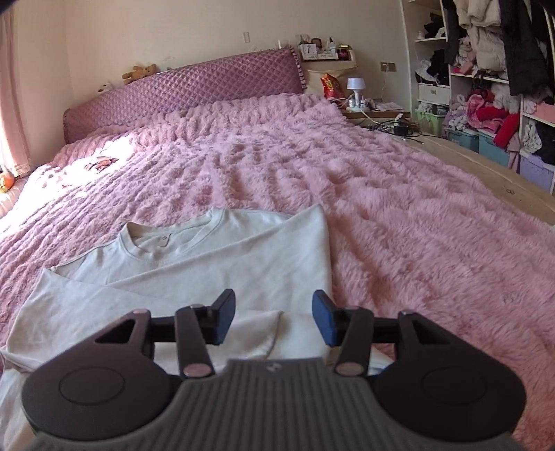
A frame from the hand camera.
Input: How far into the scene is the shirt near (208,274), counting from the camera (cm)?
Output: 30.4 centimeters
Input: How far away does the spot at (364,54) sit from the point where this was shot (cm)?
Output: 181.8 centimeters
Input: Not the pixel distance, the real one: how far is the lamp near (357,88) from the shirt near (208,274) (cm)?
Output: 137.8 centimeters
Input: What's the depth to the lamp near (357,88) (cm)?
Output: 123.7 centimeters
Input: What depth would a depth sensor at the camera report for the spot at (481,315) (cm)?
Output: 17.7 centimeters
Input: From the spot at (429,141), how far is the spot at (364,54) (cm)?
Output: 150.0 centimeters
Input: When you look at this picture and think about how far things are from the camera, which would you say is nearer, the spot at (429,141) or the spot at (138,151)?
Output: the spot at (429,141)
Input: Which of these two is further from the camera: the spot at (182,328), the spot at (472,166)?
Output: the spot at (472,166)
